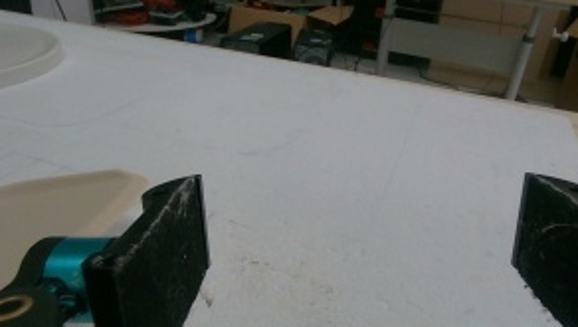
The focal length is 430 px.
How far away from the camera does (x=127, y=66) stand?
419 millimetres

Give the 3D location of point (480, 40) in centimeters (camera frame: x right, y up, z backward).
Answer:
(80.2, 51.5, -177.5)

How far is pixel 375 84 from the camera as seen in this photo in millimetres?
407

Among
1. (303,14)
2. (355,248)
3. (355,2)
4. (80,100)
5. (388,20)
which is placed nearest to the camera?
(355,248)

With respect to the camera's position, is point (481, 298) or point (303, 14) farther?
point (303, 14)

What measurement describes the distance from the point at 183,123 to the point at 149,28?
274.9 centimetres

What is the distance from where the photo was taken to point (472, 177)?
262 mm

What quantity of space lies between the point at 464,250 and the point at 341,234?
59mm

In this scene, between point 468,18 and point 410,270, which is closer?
point 410,270

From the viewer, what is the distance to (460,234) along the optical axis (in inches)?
8.24

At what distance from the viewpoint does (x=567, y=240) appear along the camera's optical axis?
81 mm

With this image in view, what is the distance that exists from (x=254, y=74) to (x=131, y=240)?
14.06 inches

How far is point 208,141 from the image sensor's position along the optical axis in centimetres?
28.7

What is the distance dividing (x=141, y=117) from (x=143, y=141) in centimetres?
3.9

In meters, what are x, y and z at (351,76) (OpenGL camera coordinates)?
(0.062, 0.086, -0.428)

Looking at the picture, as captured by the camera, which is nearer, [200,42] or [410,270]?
[410,270]

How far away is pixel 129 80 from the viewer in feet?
1.256

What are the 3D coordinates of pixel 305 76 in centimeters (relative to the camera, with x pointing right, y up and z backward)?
(1.7, 8.4, -42.0)

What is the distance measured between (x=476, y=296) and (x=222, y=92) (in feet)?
0.864

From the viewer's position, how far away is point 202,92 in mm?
366

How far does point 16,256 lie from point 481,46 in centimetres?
192.1

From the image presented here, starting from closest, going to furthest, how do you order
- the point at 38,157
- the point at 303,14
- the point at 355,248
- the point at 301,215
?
1. the point at 355,248
2. the point at 301,215
3. the point at 38,157
4. the point at 303,14

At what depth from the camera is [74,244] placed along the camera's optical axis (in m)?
0.078
